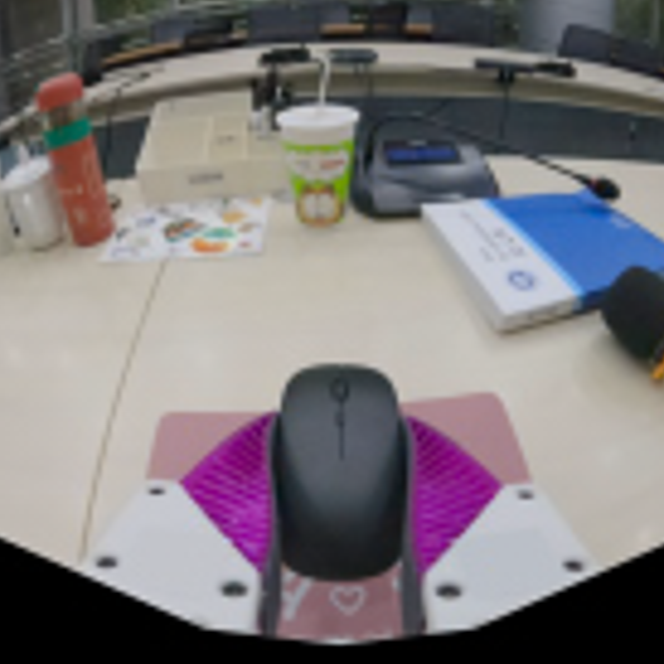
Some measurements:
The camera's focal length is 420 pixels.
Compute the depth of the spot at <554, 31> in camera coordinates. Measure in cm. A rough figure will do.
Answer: I'd say 274 cm.
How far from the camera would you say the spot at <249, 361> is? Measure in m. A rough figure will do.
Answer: The depth is 0.35 m.
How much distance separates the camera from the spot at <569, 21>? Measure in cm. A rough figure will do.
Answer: That's 258 cm.
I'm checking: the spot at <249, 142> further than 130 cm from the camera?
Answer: no
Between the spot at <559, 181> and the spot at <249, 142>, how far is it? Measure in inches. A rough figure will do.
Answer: 20 in or so.
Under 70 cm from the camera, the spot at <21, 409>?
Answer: yes
